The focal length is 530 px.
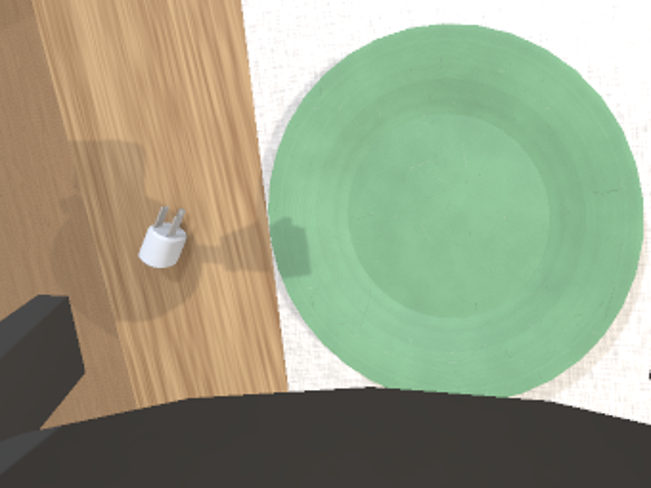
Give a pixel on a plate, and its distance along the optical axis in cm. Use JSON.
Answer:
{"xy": [456, 211], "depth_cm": 32.0}

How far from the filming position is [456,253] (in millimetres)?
325

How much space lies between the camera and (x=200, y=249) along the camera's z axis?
415 millimetres

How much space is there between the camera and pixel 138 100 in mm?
416

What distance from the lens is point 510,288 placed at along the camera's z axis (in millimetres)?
314

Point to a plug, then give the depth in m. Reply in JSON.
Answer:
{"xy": [163, 242], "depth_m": 0.395}

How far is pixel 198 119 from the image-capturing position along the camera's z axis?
396mm

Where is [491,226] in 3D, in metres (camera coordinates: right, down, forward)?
(0.100, -0.010, 0.312)

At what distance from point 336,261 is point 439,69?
138 millimetres

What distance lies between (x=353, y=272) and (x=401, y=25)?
159mm

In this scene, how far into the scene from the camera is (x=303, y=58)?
0.351 m

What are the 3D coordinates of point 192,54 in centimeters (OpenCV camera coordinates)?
(-9.3, -13.5, 38.9)

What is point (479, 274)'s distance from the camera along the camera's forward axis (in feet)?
1.052

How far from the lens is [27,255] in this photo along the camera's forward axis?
60.63 inches
